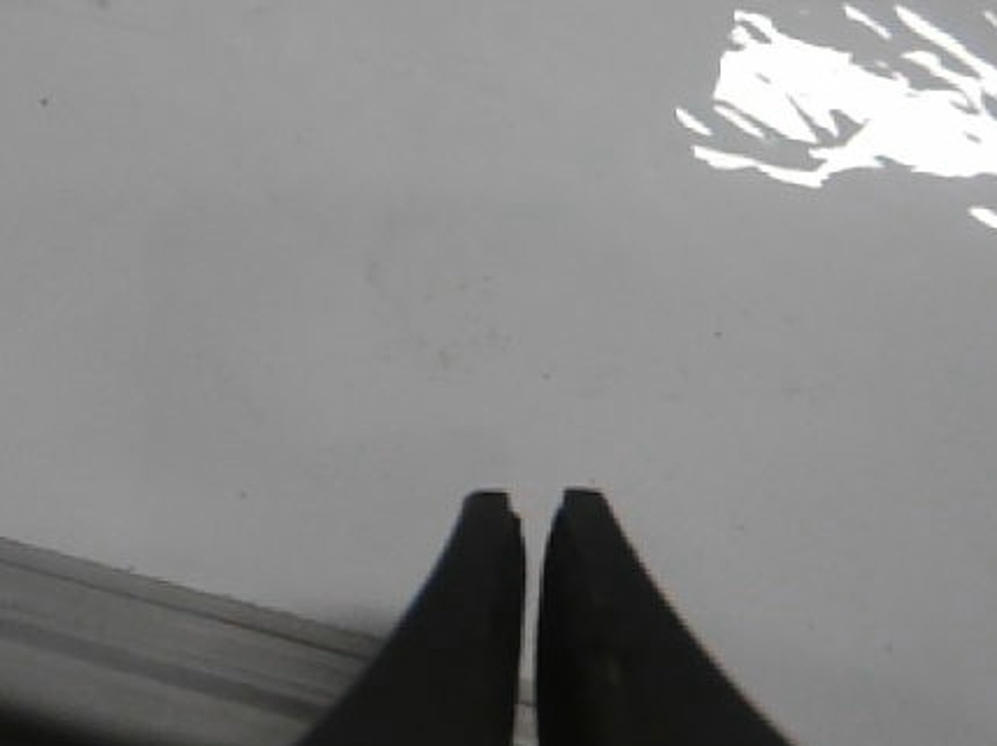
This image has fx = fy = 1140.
Looking down the gripper's axis, how far ahead of the tips is the glossy white flat whiteboard at pixel [261, 159]?
Answer:
around 7.5cm
What's the left-right separation from the fingertips to the glossy white flat whiteboard at pixel [261, 159]?
Answer:
left: 4.2cm
